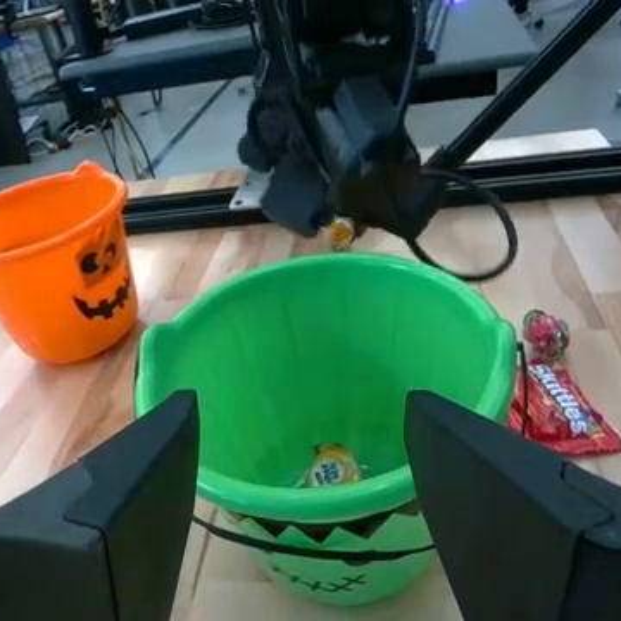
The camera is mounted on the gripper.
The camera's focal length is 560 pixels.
Need the left-right offset of the bucket at column 35, row 282 wrt the fingertips.
180 mm left
Tell me the gap between the fingertips and the shiny red candy packet.
296 mm
Forward distance along the gripper's axis, fingertips to the bucket at column 35, row 282?
318 mm
